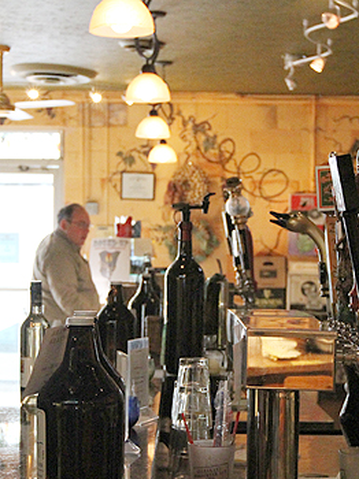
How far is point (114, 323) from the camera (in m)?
2.232
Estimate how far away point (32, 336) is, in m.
2.324
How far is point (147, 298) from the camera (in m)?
2.977
